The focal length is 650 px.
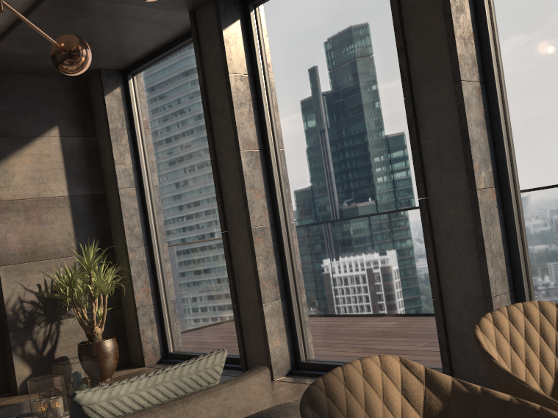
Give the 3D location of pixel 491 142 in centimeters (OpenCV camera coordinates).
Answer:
(121, -37, 379)

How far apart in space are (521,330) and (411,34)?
2547 mm

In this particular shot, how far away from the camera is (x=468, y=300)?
3741 millimetres

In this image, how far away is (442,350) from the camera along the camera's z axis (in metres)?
3.85

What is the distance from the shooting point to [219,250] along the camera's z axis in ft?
19.1

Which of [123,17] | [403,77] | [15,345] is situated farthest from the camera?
[15,345]

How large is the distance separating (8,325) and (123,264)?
1262 mm

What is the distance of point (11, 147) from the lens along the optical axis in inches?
239

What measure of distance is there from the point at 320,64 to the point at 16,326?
11.9ft

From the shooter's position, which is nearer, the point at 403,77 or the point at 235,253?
the point at 403,77

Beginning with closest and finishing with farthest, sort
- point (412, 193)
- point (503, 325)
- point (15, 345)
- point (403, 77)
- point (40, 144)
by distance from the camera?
1. point (503, 325)
2. point (403, 77)
3. point (412, 193)
4. point (15, 345)
5. point (40, 144)

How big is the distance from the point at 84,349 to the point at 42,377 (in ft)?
8.08

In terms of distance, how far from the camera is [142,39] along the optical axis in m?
5.81

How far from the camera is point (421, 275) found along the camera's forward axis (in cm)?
428

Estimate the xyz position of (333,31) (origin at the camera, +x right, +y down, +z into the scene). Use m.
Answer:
(0.38, -1.24, 4.67)

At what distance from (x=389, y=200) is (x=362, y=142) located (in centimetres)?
46

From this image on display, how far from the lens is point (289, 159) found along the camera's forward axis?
508 centimetres

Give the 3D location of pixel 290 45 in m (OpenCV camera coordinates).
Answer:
(0.08, -1.22, 4.98)

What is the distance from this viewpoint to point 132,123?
660 cm

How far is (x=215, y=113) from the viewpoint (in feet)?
17.3

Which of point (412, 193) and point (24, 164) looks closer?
point (412, 193)

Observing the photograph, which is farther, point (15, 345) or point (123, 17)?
point (15, 345)

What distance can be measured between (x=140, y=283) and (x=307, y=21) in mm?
3097
